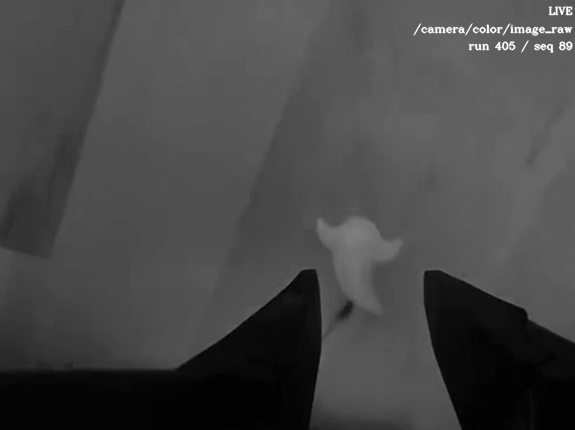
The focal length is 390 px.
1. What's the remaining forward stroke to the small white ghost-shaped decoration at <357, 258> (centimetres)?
2.1cm
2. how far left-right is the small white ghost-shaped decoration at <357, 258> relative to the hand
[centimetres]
left 0.6cm
